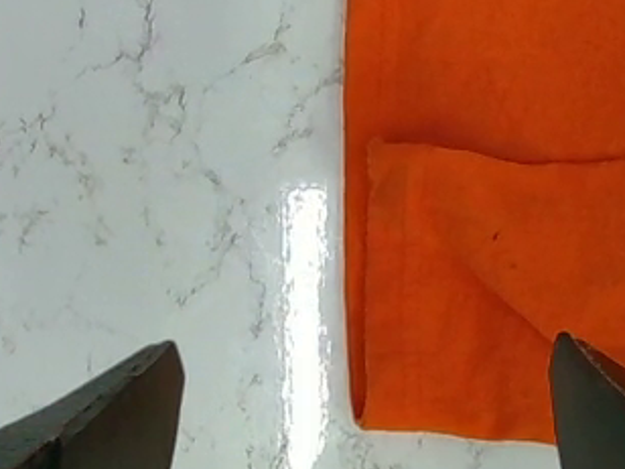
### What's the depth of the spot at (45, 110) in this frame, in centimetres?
31.7

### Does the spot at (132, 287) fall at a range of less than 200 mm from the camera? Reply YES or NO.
NO.

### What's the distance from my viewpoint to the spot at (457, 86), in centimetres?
28.9

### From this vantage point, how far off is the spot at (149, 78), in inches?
12.2

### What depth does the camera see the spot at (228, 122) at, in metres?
0.306

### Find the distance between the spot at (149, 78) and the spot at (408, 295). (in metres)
0.129

